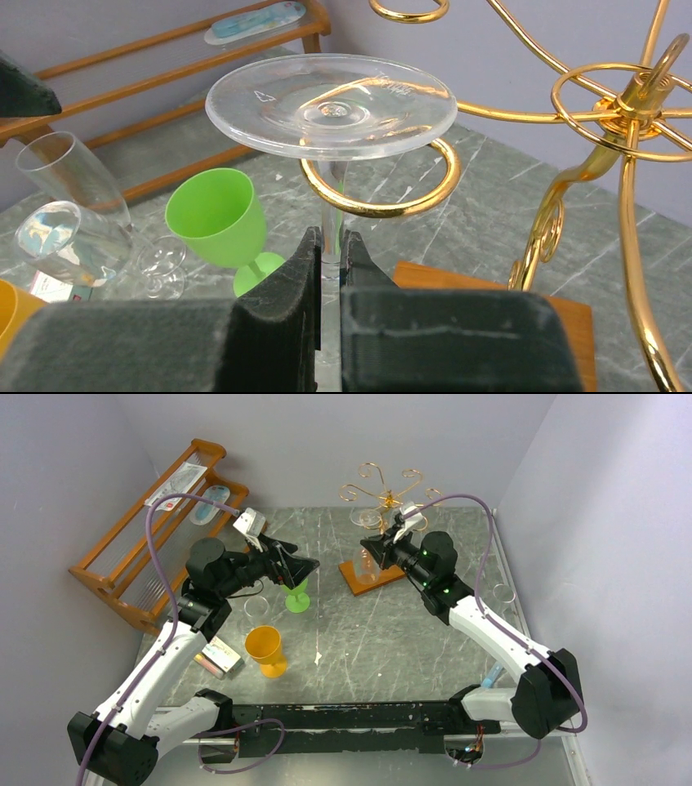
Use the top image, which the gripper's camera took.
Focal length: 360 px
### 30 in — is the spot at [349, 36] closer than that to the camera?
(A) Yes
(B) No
A

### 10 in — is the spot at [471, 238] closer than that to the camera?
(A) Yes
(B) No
B

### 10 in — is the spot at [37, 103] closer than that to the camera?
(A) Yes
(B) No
A

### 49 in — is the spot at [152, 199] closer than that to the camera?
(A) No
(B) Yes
B

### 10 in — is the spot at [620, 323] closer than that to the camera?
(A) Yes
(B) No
B

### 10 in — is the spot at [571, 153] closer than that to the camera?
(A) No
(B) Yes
A

